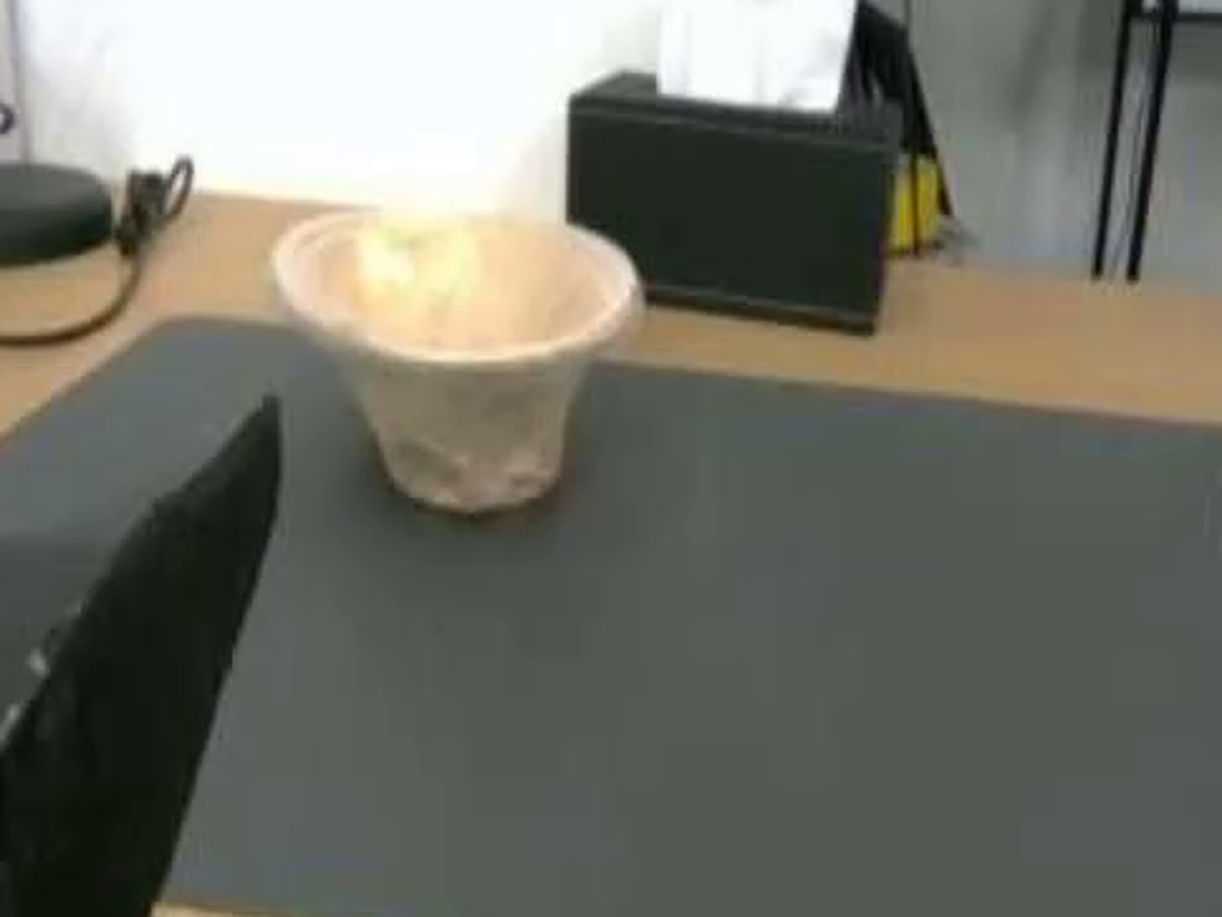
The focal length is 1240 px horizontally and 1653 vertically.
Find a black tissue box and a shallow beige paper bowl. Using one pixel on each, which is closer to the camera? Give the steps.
Black tissue box: at (753, 208), depth ≈ 74.1 cm
Shallow beige paper bowl: at (493, 291), depth ≈ 59.4 cm
Compare the depths: 59.4 < 74.1
Answer: shallow beige paper bowl
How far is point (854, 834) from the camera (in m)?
0.364
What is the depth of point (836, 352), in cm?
71.5
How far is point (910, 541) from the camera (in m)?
0.520
